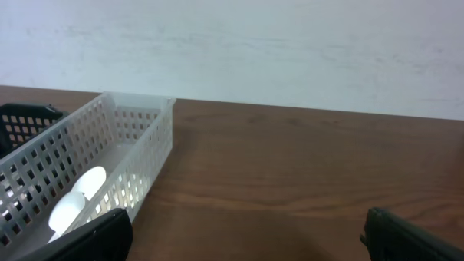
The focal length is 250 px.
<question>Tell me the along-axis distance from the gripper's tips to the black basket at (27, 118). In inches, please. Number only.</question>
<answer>10.1</answer>
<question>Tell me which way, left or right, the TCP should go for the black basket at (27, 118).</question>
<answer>left</answer>
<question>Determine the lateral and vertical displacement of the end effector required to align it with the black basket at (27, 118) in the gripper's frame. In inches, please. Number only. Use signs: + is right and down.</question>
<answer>[-12.2, 2.0]</answer>
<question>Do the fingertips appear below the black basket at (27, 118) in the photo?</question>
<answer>yes</answer>
